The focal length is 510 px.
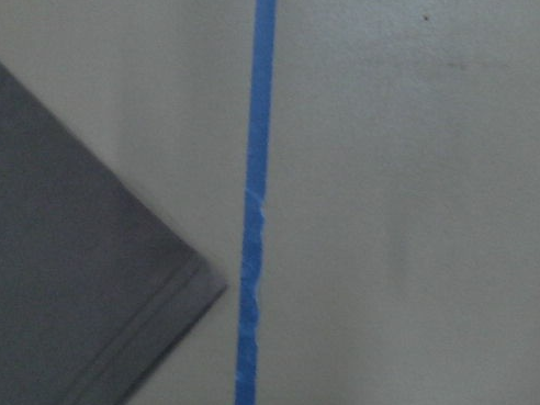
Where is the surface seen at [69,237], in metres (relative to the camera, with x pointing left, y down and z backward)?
(0.099, 0.017, -0.252)

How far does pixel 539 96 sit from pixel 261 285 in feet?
0.51

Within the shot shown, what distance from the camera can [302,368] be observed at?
235 millimetres

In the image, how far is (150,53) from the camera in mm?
254

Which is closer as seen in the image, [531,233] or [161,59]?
[531,233]

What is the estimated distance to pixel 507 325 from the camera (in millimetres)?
226

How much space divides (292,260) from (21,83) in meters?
0.16

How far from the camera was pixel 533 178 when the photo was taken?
0.23m

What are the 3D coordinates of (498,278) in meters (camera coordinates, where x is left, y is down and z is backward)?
(-0.104, 0.035, -0.228)

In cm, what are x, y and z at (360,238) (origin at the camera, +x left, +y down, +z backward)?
(-4.2, 1.7, -23.6)

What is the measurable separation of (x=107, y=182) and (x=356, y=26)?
14.2 centimetres

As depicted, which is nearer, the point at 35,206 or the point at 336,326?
the point at 336,326

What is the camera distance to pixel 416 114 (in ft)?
0.78

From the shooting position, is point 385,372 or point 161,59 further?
point 161,59

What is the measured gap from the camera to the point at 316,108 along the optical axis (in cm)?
24.3

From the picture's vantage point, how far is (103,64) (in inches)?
10.10

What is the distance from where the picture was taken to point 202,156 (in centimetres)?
24.8

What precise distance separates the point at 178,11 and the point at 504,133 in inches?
6.53

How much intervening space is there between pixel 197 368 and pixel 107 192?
3.78 inches

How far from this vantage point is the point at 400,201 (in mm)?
235

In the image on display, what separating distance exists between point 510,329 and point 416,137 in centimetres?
9.8
